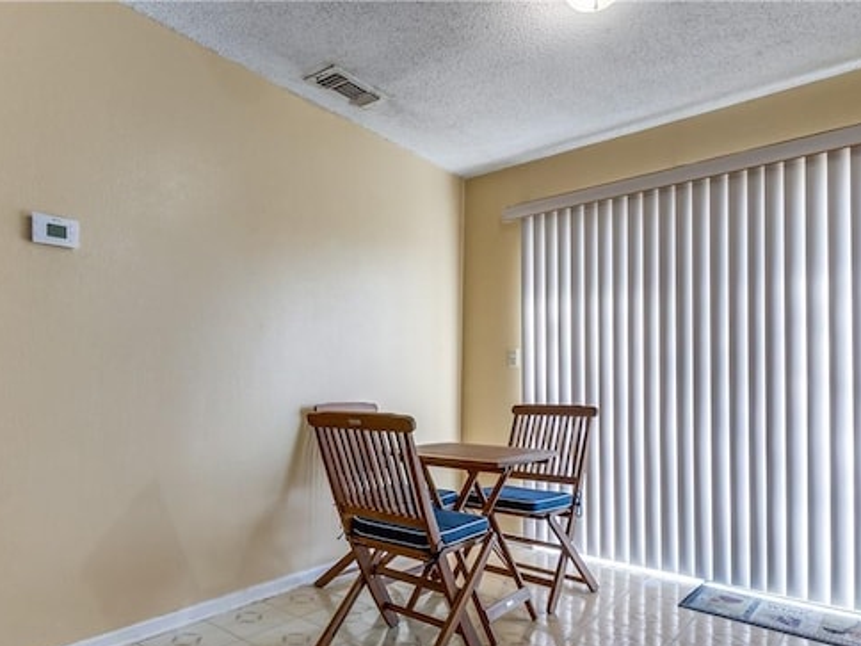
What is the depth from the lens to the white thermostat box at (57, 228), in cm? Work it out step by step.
Opposite edges: (29, 226), (79, 236)
Actual span across the line of sight ≈ 18.5 cm
Span in the image = sqrt((79 - 29)^2 + (236 - 226)^2) = 51 px
Focal length ≈ 570 px
Depth = focal length * actual span / span in the image = 570 * 18.5 / 51 = 206.8 cm
